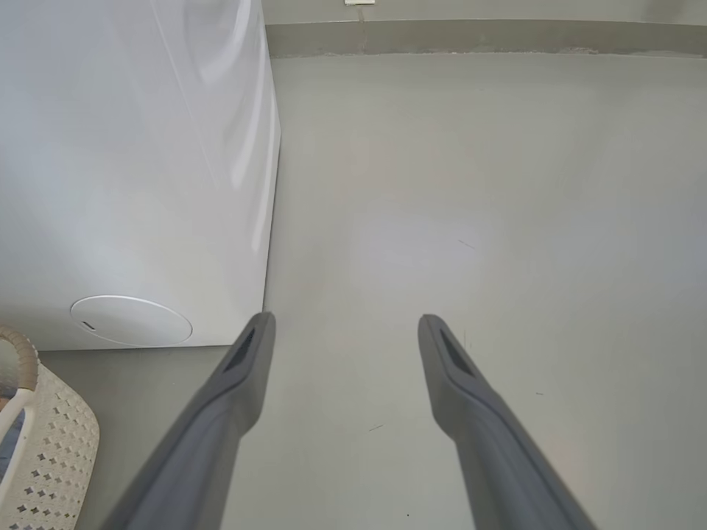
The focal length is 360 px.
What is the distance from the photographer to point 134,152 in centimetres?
18.6

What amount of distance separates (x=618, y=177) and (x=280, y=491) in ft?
2.118

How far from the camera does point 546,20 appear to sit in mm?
832

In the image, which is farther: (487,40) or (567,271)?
(487,40)

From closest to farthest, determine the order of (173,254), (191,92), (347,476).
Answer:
1. (191,92)
2. (173,254)
3. (347,476)

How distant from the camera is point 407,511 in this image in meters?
0.314

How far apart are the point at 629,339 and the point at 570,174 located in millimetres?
290

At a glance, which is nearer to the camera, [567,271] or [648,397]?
[648,397]

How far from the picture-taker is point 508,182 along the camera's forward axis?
22.72 inches

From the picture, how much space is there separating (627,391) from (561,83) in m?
0.666

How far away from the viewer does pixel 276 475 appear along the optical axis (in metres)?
0.329

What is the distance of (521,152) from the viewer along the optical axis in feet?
2.053

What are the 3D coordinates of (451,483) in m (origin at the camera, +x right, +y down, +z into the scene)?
(0.086, 0.195, 0.327)

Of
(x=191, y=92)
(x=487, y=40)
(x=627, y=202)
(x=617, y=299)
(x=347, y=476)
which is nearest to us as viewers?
(x=191, y=92)

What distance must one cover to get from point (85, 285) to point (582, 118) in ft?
2.668

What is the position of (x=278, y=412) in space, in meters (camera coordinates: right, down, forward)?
(-0.076, 0.149, 0.363)

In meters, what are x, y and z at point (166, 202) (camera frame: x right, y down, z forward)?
(-0.114, -0.038, 0.215)

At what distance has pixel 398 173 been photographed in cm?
59.0

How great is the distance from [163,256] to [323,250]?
0.254 m

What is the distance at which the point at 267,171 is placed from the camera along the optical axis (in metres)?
0.476

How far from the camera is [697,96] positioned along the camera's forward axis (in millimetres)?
747

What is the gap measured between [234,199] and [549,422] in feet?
1.192

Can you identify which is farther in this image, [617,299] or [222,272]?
[617,299]
